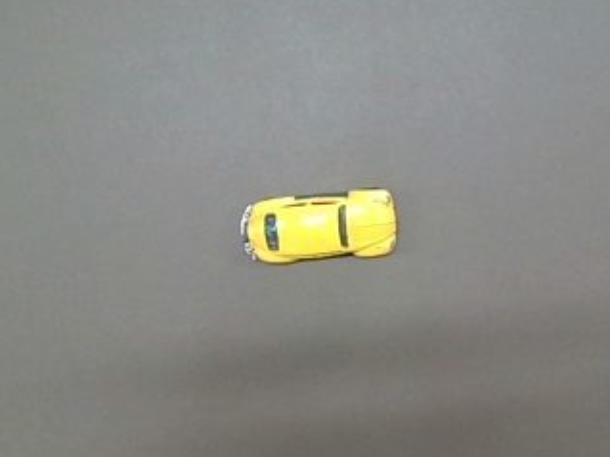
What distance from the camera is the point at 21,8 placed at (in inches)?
21.49

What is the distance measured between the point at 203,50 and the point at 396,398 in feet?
0.957

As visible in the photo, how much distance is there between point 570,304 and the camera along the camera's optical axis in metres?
0.537

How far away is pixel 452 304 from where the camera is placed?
543 millimetres

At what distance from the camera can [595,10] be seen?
1.711ft

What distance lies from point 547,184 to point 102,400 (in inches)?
14.52

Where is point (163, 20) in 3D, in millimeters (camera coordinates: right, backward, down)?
(-100, -540, -148)

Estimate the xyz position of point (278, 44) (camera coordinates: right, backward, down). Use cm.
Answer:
(-1.8, -53.7, -13.1)

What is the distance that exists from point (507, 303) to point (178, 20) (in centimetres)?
31.4

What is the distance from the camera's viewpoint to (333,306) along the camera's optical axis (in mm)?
549

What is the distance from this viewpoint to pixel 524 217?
0.535 metres

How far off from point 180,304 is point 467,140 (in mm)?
243

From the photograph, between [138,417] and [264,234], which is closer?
[264,234]

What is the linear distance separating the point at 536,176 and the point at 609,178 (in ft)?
0.174

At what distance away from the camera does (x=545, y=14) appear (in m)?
0.524

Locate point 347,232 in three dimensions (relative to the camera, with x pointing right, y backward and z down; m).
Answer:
(0.030, -0.518, 0.003)

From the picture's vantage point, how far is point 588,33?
1.716ft

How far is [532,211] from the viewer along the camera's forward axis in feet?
1.753

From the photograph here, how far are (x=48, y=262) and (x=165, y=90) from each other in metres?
0.154
